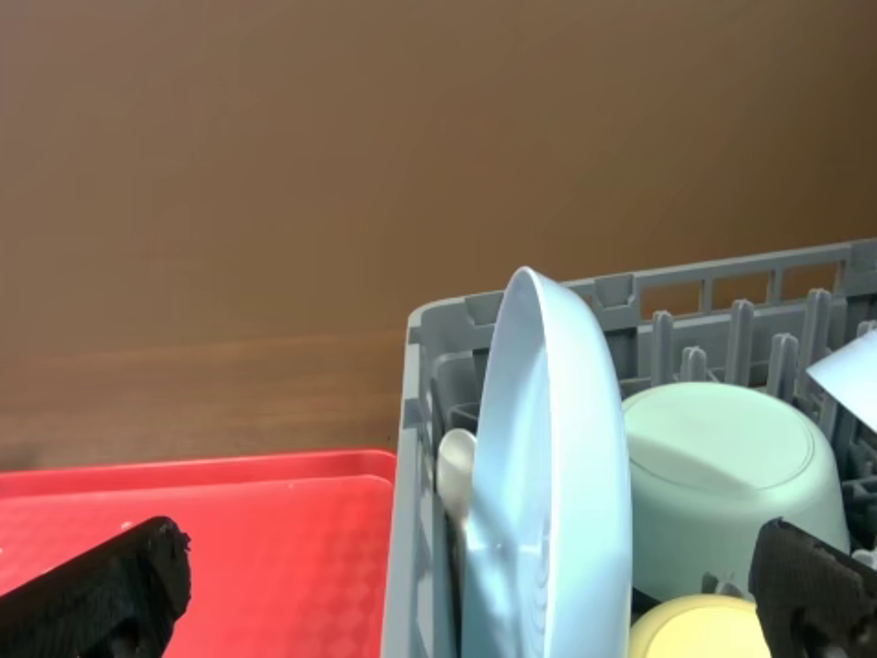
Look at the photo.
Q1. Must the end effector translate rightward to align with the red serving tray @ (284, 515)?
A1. no

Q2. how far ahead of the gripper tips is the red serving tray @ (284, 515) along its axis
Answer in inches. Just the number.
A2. 9.3

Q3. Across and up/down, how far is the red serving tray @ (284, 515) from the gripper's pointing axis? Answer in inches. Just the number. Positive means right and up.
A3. -4.9, -8.1

